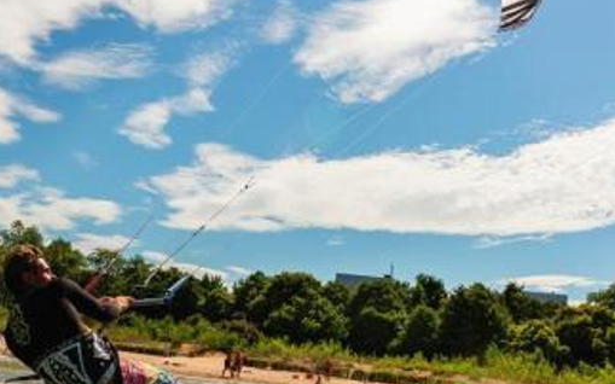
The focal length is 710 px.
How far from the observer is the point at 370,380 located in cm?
5281

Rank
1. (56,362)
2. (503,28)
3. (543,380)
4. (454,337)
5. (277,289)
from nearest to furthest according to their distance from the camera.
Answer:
(56,362) → (503,28) → (543,380) → (454,337) → (277,289)

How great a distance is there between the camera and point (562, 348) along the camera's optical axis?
57506mm

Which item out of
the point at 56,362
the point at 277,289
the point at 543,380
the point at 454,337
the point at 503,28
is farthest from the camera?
the point at 277,289

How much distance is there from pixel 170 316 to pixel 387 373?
32.7 metres

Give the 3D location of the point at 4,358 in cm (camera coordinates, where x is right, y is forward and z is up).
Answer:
(-2308, 5200, -1265)

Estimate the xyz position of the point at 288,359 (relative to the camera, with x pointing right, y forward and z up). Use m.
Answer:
(-1.62, 58.36, -13.99)

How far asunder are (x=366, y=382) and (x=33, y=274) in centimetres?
4821

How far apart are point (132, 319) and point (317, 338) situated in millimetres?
21844

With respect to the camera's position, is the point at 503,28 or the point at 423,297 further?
the point at 423,297

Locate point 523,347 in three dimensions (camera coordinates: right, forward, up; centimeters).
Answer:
(1772, 5886, -1286)

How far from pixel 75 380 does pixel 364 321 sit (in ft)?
201

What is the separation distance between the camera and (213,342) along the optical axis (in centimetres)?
6585

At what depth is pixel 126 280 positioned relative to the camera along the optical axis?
62.6m

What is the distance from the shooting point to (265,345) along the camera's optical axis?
62.6 m

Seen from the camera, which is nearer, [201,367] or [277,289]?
[201,367]

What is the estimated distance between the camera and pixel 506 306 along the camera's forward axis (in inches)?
3094

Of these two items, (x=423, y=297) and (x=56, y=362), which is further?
(x=423, y=297)

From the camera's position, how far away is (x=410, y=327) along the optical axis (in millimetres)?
63510

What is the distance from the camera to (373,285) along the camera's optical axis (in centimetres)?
7109

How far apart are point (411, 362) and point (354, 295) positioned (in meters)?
16.0

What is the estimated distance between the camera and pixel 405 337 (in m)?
63.6

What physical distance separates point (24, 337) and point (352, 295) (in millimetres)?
66403
